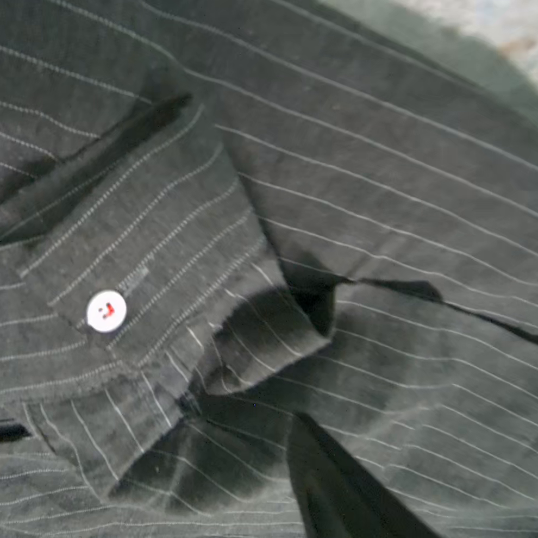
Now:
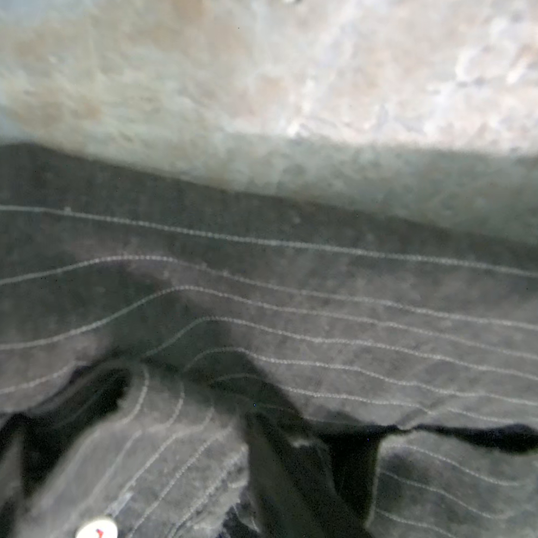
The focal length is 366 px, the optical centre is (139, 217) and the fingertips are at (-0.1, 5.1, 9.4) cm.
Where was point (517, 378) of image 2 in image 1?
[435, 212]
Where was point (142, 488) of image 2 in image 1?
[157, 268]
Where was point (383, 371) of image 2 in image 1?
[346, 202]
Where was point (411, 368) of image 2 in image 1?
[366, 198]
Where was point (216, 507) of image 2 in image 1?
[211, 313]
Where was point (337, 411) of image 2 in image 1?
[307, 251]
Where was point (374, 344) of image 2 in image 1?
[342, 170]
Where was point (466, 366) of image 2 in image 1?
[404, 196]
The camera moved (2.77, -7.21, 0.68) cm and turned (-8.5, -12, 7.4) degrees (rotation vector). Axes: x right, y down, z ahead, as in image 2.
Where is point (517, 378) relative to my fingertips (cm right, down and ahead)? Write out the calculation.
In image 1: (435, 212)
Lens distortion: small
Without the rotation = (435, 212) rotated by (8.5, 12, -7.4) degrees = (592, 95)
Disparity in y = 95 - 378 = -283 px
Pixels from centre = 95 - 217 = -122 px
Depth = (focal length * move down - pixels from centre * move ahead) / disparity = (366 * (-7.21) - (-122) * 0.68) / (-283) = (-2638.86 - (-82.96)) / (-283) = -2555.9 / (-283) = 9.0 cm
Right of the camera ~ 9.3 cm
Down from the camera ~ 3.7 cm
From the fingertips = (right, down, depth) - fingertips = (9.3, 3.7, 9.0) - (-0.1, 5.1, 9.4) = (9.4, -1.4, -0.4) cm
Is that point where the fingertips would close? no
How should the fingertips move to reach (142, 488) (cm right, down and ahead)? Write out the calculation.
In image 1: (157, 268)
Lens distortion: small
Without the rotation = (157, 268) rotated by (8.5, 12, -7.4) degrees = (238, 206)
Disparity in y = 206 - 488 = -282 px
Pixels from centre = 206 - 217 = -11 px
Depth = (focal length * move down - pixels from centre * move ahead) / disparity = (366 * (-7.21) - (-11) * 0.68) / (-282) = (-2638.86 - (-7.48)) / (-282) = -2631.38 / (-282) = 9.3 cm
Right of the camera ~ 0.1 cm
Down from the camera ~ 6.5 cm
From the fingertips = (right, down, depth) - fingertips = (0.1, 6.5, 9.3) - (-0.1, 5.1, 9.4) = (0.2, 1.4, -0.1) cm
Is that point where the fingertips would close? maybe
